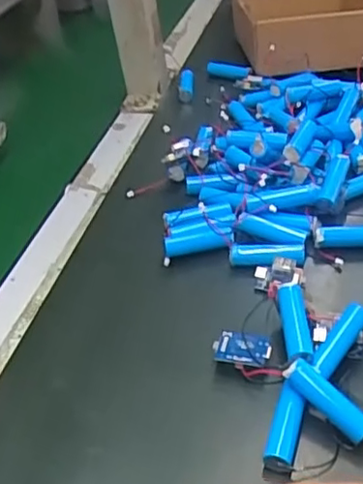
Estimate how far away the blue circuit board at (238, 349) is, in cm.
35.0
